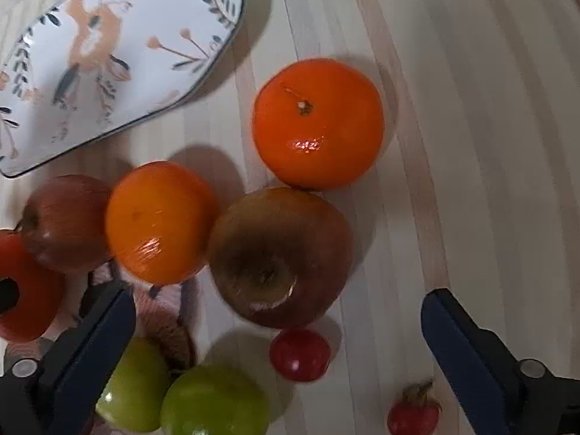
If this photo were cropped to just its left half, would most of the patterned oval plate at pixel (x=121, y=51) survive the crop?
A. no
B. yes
B
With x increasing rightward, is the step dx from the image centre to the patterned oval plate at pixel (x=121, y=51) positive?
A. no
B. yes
A
